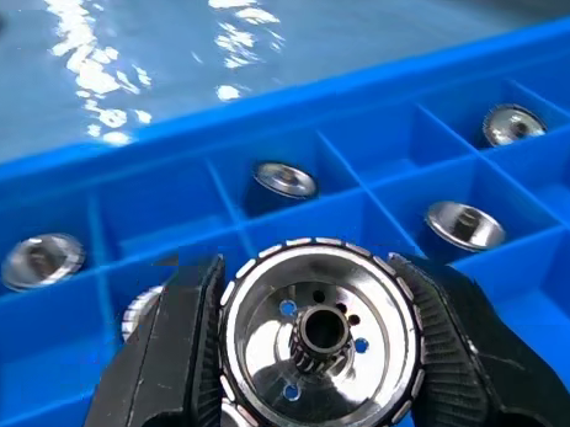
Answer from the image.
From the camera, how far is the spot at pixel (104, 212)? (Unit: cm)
It's roughly 20.6 cm from the lens.

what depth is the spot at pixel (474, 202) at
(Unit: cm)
It's about 21.5 cm away.

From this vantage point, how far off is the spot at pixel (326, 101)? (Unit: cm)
About 22.5 cm from the camera.

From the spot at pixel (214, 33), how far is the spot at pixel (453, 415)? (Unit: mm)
Around 416 mm, point to point.

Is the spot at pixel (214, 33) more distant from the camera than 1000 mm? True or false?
False.

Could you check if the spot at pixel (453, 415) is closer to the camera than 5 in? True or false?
True.

